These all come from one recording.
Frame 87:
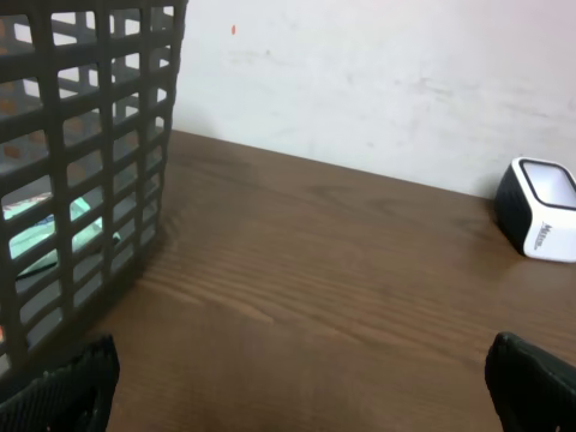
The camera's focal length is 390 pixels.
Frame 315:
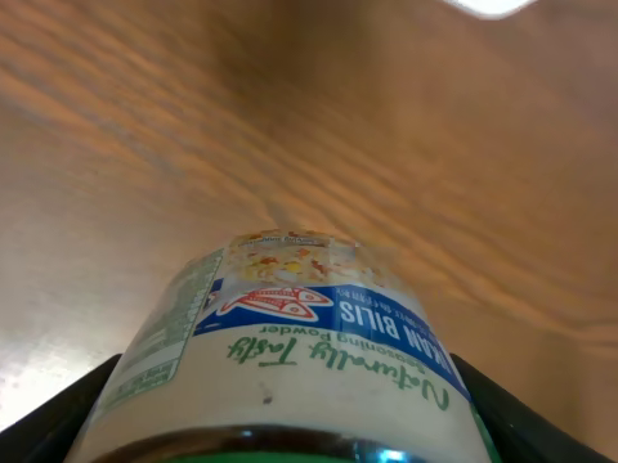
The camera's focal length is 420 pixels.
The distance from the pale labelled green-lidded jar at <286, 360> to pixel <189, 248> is twenty-one centimetres.
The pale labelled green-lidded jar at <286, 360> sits six centimetres from the camera.
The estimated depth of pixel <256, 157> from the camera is twenty-seven centimetres.
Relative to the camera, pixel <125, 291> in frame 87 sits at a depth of thirty-three centimetres.
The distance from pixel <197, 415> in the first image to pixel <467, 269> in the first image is thirty-two centimetres.
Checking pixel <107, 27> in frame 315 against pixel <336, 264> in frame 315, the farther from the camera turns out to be pixel <107, 27> in frame 315.
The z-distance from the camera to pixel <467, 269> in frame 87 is forty-three centimetres.
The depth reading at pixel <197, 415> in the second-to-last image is twenty-five centimetres.
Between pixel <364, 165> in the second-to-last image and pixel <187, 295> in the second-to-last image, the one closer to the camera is pixel <187, 295> in the second-to-last image.
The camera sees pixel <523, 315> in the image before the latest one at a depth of thirty-eight centimetres.
